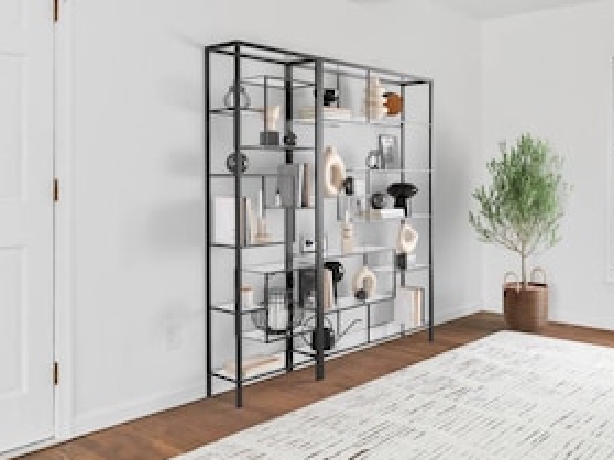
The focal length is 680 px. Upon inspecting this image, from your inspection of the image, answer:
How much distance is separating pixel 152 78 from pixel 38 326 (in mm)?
1374

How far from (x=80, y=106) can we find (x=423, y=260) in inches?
118

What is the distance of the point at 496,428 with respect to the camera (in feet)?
11.0

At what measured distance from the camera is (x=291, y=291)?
4107 mm

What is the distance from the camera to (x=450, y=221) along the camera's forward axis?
5829mm

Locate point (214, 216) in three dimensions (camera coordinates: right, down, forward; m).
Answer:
(-0.50, -0.08, 4.04)

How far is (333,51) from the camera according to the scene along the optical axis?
4.79 m

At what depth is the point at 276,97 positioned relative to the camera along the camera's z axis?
4457mm

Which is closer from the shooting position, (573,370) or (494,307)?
(573,370)

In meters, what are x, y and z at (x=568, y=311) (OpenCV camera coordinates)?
(2.22, 0.69, 5.56)

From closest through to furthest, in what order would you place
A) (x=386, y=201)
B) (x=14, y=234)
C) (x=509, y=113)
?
(x=14, y=234) < (x=386, y=201) < (x=509, y=113)

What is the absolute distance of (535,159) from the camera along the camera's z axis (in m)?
5.29

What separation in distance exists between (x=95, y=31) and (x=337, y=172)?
1.61m

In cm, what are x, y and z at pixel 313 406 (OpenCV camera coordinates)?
(6, 95, 383)

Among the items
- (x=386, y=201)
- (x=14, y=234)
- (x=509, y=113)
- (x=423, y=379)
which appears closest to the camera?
(x=14, y=234)

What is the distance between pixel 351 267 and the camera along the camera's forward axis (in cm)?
503

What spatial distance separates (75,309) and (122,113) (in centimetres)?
101

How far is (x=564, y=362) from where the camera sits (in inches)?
174

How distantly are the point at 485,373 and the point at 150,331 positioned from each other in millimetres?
2014

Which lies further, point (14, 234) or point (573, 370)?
point (573, 370)

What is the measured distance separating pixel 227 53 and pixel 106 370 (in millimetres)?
1821

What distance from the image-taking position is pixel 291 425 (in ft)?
11.7

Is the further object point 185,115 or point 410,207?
point 410,207
